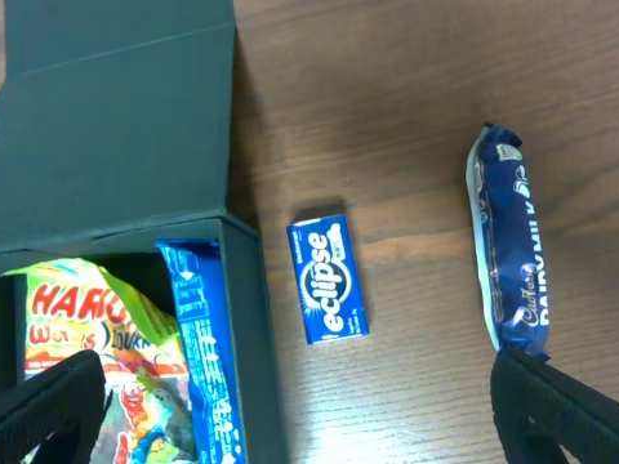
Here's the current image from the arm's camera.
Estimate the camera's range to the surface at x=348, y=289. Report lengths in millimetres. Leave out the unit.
261
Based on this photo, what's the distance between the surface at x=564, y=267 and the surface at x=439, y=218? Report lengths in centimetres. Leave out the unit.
8.2
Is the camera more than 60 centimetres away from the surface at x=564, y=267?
nope
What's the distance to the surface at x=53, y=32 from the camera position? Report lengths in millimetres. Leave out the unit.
337
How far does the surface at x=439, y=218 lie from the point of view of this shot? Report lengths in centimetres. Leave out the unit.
28.2
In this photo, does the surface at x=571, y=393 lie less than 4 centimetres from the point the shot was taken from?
nope
